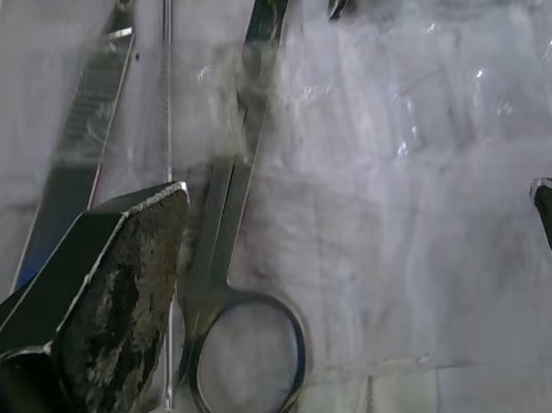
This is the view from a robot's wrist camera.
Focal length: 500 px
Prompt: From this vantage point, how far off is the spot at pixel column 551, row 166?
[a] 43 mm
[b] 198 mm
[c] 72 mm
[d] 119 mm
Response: [d] 119 mm

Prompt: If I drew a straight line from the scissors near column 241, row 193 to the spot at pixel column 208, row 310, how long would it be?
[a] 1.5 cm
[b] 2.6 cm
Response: [b] 2.6 cm

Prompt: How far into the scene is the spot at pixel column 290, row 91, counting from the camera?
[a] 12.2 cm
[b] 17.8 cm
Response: [a] 12.2 cm

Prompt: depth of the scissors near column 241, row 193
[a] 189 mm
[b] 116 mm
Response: [b] 116 mm

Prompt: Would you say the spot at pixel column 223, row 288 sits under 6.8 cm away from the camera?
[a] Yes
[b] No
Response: [b] No

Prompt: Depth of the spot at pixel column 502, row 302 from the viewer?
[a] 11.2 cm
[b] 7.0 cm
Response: [a] 11.2 cm

